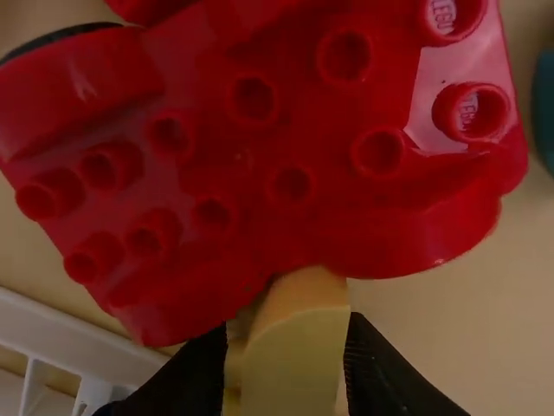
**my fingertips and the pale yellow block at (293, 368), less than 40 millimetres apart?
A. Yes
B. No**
A

